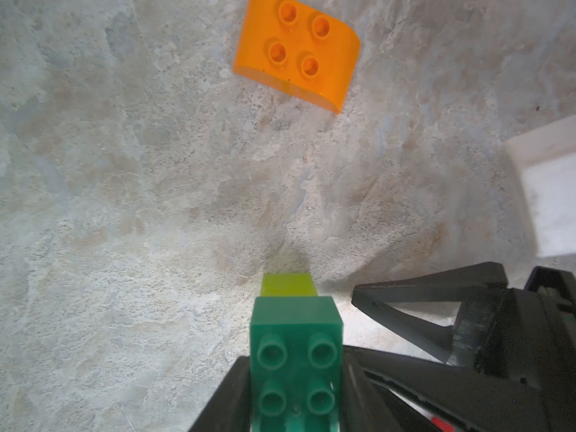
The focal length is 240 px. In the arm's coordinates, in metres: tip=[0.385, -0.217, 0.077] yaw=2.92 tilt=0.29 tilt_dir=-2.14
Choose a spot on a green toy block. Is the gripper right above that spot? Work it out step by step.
Green toy block: at (296, 327)
Spot straight below the gripper: (297, 364)
Gap right in the picture ≈ -0.002 m
Gap up in the picture ≈ 0.024 m
Picture right, in the arm's axes = (cos(yaw), sin(yaw)) = (cos(2.92), sin(2.92)) = (-0.976, 0.220)
Picture up, in the arm's axes = (-sin(yaw), cos(yaw)) = (-0.220, -0.976)
Move = gap right · picture right + gap up · picture up = -0.002 · (-0.976, 0.220) + 0.024 · (-0.220, -0.976) = (-0.003, -0.024) m
Target = tip + move = (0.385, -0.217) + (-0.003, -0.024) = (0.382, -0.241) m
Length of the move = √((-0.003)² + (-0.024)²) = 0.024 m
Lined up (within 0.02 m)? 0.024 ≥ 0.02, so no
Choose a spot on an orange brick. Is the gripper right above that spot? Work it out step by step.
Orange brick: at (298, 50)
Spot straight below the gripper: (297, 364)
Gap right in the picture ≈ 0.005 m
Gap up in the picture ≈ 0.122 m
Picture right, in the arm's axes = (cos(yaw), sin(yaw)) = (cos(2.92), sin(2.92)) = (-0.976, 0.220)
Picture up, in the arm's axes = (-sin(yaw), cos(yaw)) = (-0.220, -0.976)
Move = gap right · picture right + gap up · picture up = 0.005 · (-0.976, 0.220) + 0.122 · (-0.220, -0.976) = (-0.032, -0.118) m
Target = tip + move = (0.385, -0.217) + (-0.032, -0.118) = (0.353, -0.335) m
Length of the move = √((-0.032)² + (-0.118)²) = 0.122 m
Lined up (within 0.02 m)? 0.122 ≥ 0.02, so no
